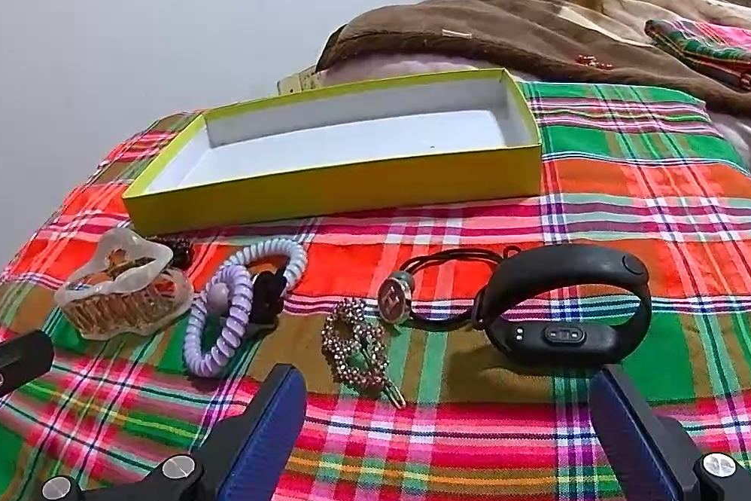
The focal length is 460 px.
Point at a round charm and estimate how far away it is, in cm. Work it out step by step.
Position in the image: (395, 288)
Opposite edges: (392, 324), (396, 272)
Span in the image = sqrt((396 - 392)**2 + (324 - 272)**2) = 52 px
True span ~ 2.3 cm
Depth = focal length * true span / span in the image = 460 * 2.3 / 52 = 20.3 cm
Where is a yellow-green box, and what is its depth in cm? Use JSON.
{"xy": [420, 139], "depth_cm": 33.6}
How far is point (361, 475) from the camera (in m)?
0.147
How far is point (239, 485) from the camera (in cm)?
7.2
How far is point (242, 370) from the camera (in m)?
0.184
